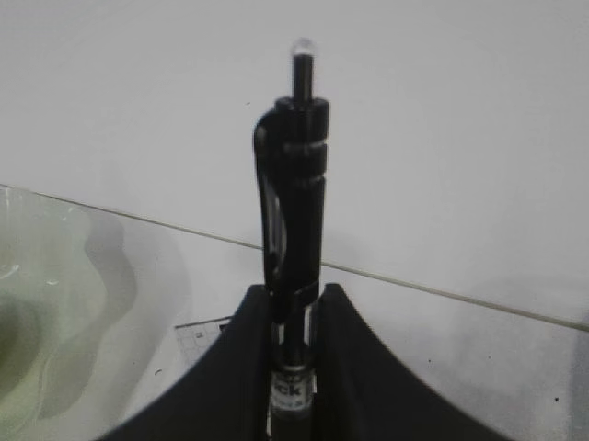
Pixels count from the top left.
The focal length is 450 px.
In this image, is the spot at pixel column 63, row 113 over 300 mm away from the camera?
Yes

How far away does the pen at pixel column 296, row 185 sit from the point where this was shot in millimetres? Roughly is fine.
The pen at pixel column 296, row 185 sits about 96 mm away.

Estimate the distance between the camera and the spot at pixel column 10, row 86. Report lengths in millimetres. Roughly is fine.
That's 548 mm.

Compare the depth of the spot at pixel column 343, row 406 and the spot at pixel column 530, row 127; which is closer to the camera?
The closer one is the spot at pixel column 343, row 406.

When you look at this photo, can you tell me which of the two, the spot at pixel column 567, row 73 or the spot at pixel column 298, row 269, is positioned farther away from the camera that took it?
The spot at pixel column 567, row 73 is further.

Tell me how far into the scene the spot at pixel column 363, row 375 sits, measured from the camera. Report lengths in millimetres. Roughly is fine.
The spot at pixel column 363, row 375 sits about 76 mm away.

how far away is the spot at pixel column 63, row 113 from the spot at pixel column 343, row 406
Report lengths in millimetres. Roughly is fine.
Around 519 mm.

